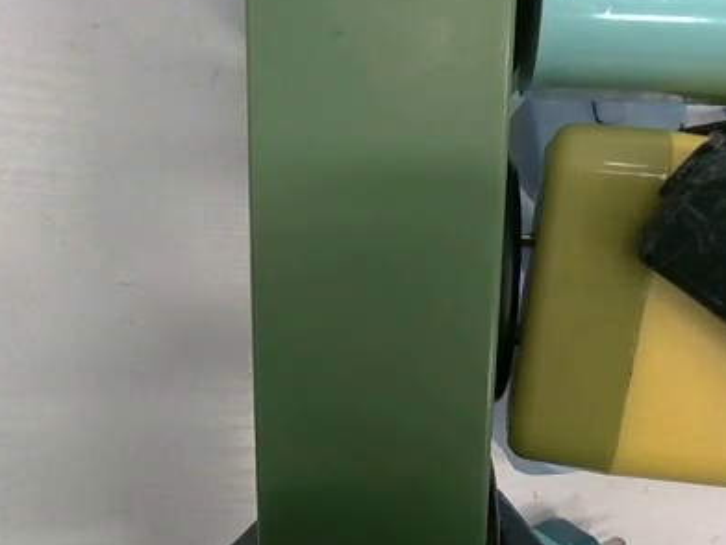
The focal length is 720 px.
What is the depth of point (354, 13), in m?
0.075
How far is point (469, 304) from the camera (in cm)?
8.3
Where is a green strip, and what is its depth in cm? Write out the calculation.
Pixel: (378, 25)
Edge pixels: (256, 371), (491, 371)
Size in pixels = 491 - 256 = 235 px
True size: about 2.7 cm
Distance from the camera = focal length * true size / size in pixels = 720 * 2.7 / 235 = 8.3 cm
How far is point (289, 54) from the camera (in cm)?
7.6
